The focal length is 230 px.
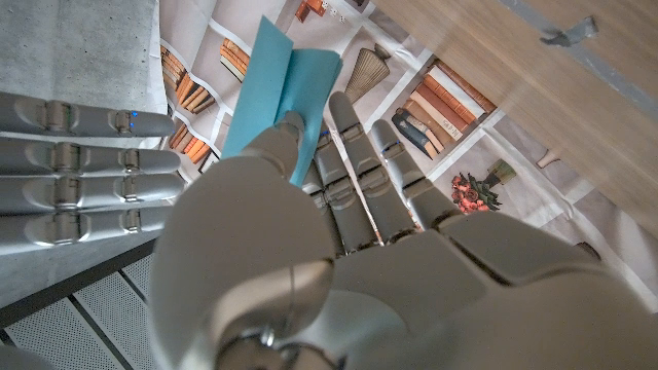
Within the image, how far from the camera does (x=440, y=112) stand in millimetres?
458

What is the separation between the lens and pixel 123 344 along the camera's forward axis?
1031 millimetres

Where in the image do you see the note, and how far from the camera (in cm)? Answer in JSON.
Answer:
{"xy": [275, 91], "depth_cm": 13.1}

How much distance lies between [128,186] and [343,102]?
0.136m

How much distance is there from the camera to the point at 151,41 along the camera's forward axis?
67.7 cm

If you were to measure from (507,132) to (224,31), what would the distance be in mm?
688

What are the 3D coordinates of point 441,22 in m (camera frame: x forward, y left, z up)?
(0.305, -0.157, 0.207)

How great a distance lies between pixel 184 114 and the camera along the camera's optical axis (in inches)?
28.80

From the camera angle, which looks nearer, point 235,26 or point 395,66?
point 395,66

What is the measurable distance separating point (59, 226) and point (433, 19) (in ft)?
1.391

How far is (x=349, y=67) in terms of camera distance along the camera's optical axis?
50.8 centimetres

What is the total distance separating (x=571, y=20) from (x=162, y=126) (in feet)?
0.966

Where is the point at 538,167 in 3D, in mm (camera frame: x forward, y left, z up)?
(415, -389, 40)

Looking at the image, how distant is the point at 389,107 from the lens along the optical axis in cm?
49.3

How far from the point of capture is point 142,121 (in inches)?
5.93

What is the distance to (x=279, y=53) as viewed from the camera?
0.411 ft

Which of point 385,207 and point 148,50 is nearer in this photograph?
point 385,207

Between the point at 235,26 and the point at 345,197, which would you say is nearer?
the point at 345,197
